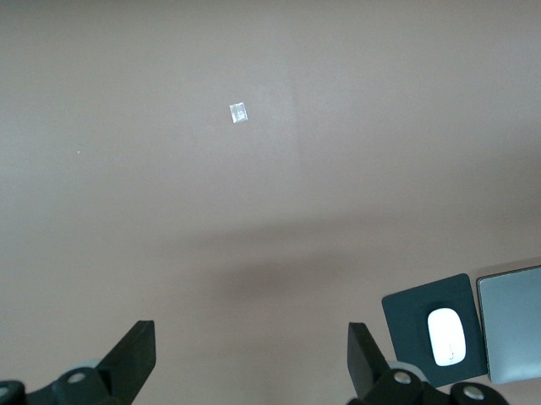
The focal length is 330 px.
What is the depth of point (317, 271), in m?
0.58
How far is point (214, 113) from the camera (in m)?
0.54
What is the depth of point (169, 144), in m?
0.55
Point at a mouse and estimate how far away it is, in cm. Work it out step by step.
Pixel: (445, 331)
Edges: (431, 339), (463, 333)
Apparent size = sqrt((463 - 431)**2 + (339 - 333)**2) = 33 px
Physical size ~ 5.8 cm
Depth = focal length * physical size / apparent size = 330 * 5.8 / 33 = 58.0 cm
